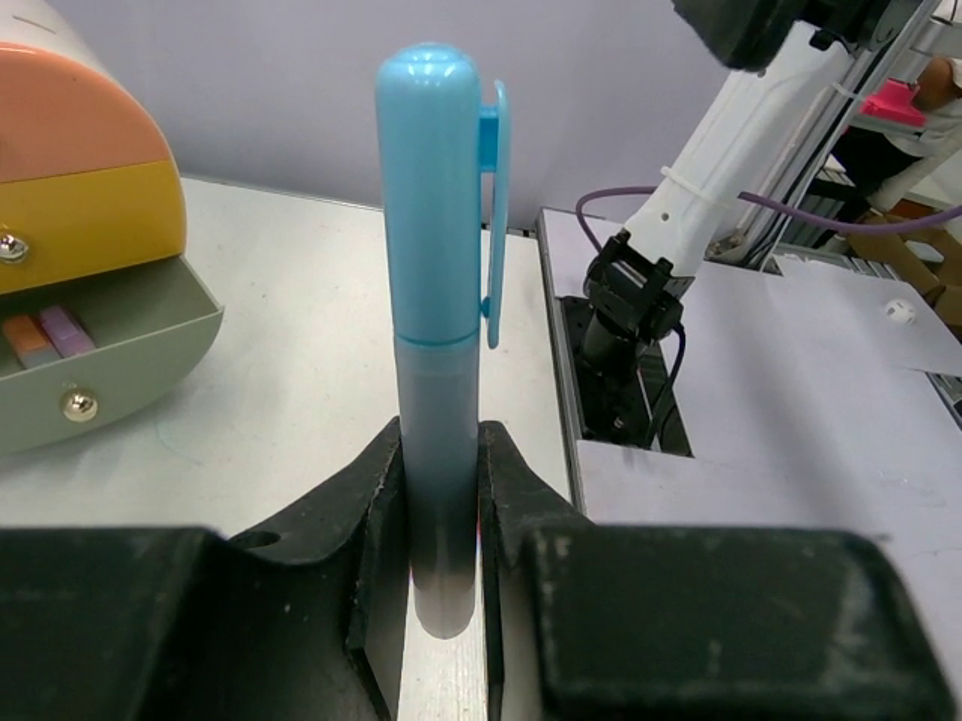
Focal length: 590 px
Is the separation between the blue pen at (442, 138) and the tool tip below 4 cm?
no

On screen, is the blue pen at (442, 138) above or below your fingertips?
above

